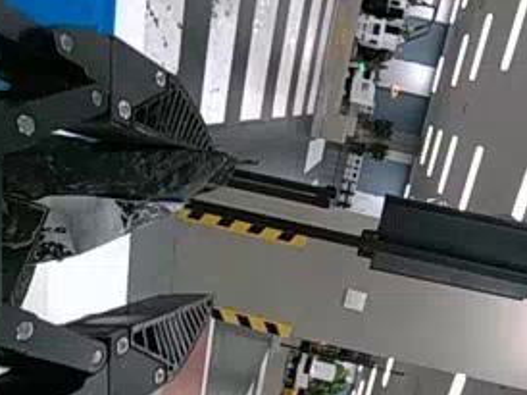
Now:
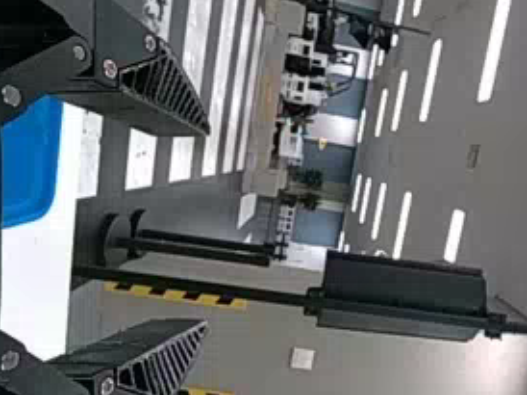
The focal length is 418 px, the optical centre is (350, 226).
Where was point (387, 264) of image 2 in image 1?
[446, 214]
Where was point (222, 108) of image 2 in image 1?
[294, 49]
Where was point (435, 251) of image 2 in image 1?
[503, 209]
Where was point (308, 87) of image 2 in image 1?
[385, 30]
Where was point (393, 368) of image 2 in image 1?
[444, 320]
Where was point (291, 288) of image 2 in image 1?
[347, 228]
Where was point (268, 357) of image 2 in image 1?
[323, 295]
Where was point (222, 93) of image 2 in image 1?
[295, 34]
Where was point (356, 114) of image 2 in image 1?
[433, 62]
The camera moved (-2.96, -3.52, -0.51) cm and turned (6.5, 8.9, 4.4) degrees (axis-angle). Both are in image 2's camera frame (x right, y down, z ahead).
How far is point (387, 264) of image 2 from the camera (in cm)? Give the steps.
In image 1: (446, 214)
Lens distortion: small
With the camera's turn undone = (446, 214) rotated by (-6.5, -8.9, -4.4) degrees = (380, 257)
Disparity in x = 380 - 387 = -7 px, too small to triangulate
Depth by eye ~ 176.9 cm
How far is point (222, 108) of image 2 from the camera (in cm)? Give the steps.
In image 1: (294, 49)
Lens distortion: small
With the camera's turn undone = (294, 49) rotated by (-6.5, -8.9, -4.4) degrees = (218, 105)
Disparity in x = 218 - 222 = -4 px, too small to triangulate
Depth by eye ~ 419.9 cm
